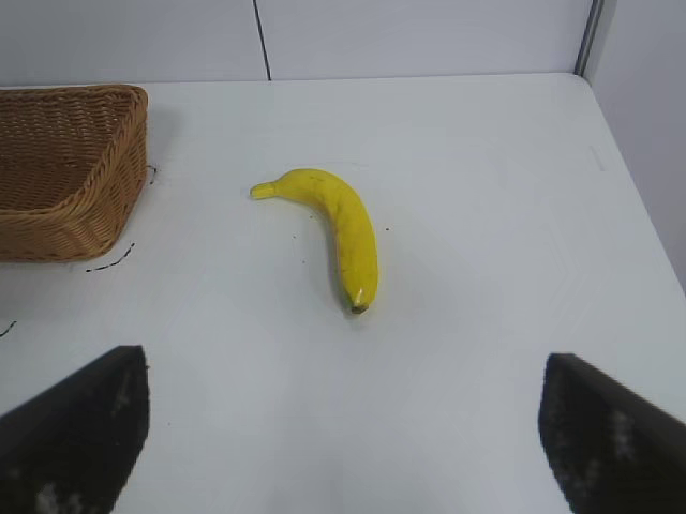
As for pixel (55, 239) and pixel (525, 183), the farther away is pixel (525, 183).
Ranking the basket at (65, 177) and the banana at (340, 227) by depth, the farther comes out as the basket.
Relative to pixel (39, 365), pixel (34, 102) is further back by 14.0 cm.
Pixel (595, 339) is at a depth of 41.6 cm.
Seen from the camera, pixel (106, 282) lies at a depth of 47.3 cm.
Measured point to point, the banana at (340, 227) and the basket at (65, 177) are 31.0 cm apart.
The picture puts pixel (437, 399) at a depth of 38.3 cm.
